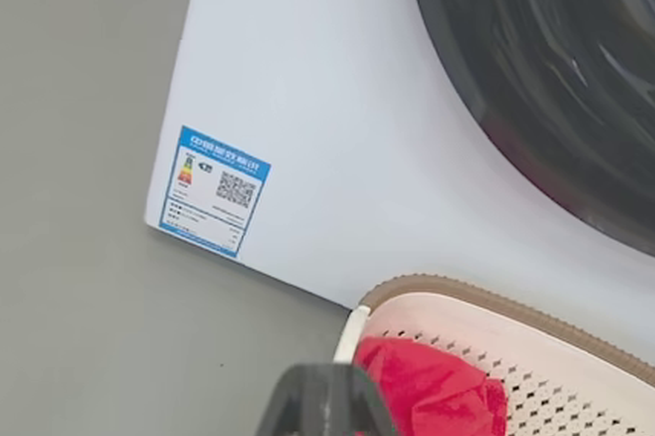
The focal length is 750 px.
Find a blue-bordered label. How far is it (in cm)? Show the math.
Pixel: (216, 179)
Edges: (170, 176), (252, 209)
Size in the image = √((252 - 170)² + (209 - 176)²) = 88 px
Real size ≈ 6.9 cm
Depth = focal length · real size / size in the image = 750 · 6.9 / 88 = 58.8 cm
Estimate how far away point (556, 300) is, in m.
0.582
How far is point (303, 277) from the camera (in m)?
0.634
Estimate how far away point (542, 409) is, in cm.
58.5
